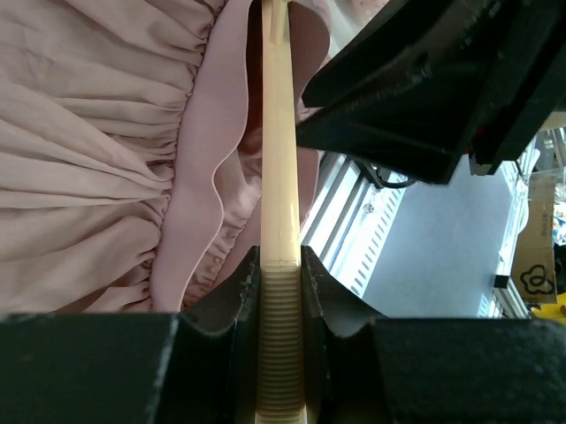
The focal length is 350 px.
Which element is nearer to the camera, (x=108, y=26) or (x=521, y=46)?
(x=521, y=46)

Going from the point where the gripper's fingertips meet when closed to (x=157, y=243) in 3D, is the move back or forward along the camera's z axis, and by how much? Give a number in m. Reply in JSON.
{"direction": "forward", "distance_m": 0.089}

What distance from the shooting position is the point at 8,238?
18.8 centimetres

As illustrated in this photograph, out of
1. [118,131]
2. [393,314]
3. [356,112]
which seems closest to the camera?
[356,112]

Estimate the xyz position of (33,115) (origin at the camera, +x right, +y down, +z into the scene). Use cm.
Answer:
(-14.7, -5.6, 19.9)

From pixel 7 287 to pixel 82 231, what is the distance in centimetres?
4.8

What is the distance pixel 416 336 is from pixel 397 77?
0.388 ft

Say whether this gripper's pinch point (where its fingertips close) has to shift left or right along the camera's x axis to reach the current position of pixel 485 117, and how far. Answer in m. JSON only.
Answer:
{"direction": "right", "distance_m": 0.077}

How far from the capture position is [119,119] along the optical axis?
229 mm

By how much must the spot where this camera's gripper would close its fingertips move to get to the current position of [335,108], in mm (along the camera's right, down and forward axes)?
(25, -64, 5)

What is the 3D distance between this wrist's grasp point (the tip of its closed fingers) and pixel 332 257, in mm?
236

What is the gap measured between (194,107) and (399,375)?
237mm

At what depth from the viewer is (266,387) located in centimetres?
10.1

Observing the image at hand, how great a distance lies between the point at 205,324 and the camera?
0.07 m

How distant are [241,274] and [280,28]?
0.358ft

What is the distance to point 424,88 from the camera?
124 millimetres

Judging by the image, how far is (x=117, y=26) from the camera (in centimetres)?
22.4

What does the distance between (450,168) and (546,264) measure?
3.510 ft

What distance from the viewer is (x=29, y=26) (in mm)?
202

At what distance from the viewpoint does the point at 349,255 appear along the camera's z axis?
396 mm

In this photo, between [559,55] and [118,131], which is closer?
[559,55]

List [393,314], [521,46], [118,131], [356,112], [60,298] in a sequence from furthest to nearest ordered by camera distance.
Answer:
[393,314] → [118,131] → [60,298] → [356,112] → [521,46]

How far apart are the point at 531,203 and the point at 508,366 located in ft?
4.03

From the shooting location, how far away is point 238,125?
0.21 meters

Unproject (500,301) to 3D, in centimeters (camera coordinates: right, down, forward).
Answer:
(47.1, 19.6, 73.3)

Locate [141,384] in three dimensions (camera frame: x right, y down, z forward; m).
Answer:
(-0.012, 0.015, 0.030)

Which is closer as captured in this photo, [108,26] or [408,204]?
[108,26]
